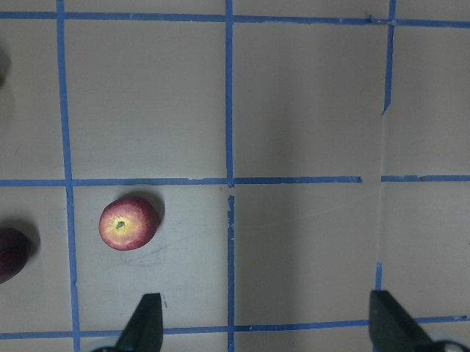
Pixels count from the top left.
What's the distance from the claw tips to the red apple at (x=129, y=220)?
approx. 13 inches
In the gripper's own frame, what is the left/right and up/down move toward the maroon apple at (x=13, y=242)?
left 13 inches, down 3 inches
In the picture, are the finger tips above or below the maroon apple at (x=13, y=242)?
below
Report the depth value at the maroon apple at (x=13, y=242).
approx. 18 inches
